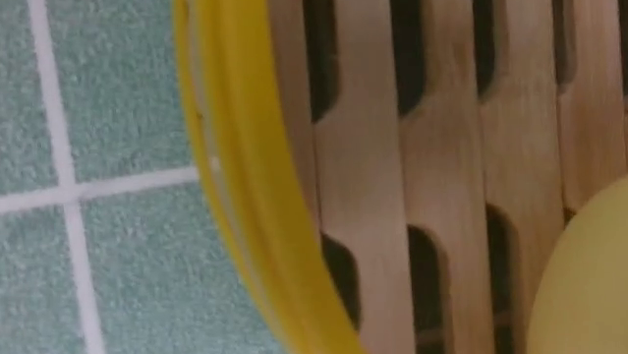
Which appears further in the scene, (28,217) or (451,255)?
(28,217)

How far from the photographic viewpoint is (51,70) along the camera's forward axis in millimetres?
160

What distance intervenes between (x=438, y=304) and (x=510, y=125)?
1.23 inches

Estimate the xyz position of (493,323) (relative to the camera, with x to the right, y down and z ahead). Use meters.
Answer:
(0.029, 0.024, 0.144)

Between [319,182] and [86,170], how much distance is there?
5.0cm

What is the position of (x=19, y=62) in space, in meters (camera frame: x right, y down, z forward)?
(-0.050, -0.020, 0.159)

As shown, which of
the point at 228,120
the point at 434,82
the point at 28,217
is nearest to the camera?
the point at 228,120

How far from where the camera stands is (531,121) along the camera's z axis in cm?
14.2

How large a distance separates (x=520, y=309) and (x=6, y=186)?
89 millimetres

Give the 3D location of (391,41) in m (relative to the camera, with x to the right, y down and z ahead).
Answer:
(0.012, -0.021, 0.134)

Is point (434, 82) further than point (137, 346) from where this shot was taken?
No

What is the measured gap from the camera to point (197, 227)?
166 millimetres

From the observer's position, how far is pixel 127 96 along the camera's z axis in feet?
0.53

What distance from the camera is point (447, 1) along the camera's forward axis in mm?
137

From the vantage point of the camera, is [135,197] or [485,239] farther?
[135,197]

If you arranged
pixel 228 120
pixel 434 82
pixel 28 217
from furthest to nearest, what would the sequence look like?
pixel 28 217, pixel 434 82, pixel 228 120

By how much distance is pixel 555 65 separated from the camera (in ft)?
0.47

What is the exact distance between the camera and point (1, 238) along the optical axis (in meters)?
0.16

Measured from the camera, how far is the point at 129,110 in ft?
0.53

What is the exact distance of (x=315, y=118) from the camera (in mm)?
134

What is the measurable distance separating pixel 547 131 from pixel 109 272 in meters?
0.08

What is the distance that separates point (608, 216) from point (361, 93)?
0.04 metres

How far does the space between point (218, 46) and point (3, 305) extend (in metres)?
0.08
